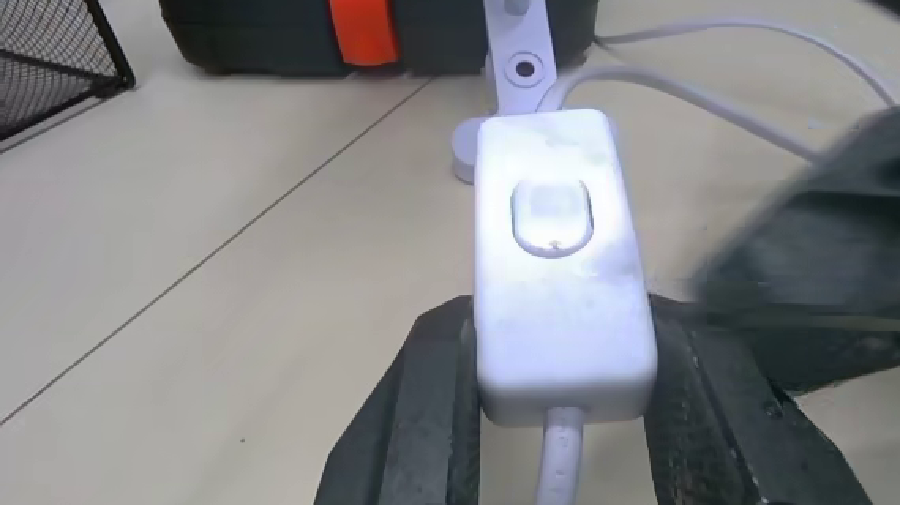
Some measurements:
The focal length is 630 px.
In this picture, how far from the camera is the small white oblong switch at (555, 250)? I need it in inches. Just the number. 3.4
Please work out how wide the small white oblong switch at (555, 250) is. I need it in inches. Just the number. 0.9
